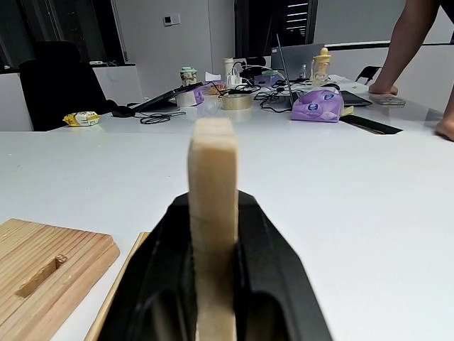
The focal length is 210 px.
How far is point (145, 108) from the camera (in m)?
0.74
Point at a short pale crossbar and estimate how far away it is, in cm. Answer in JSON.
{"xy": [213, 213], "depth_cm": 6.0}
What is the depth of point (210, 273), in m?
0.07
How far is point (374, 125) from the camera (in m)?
0.42
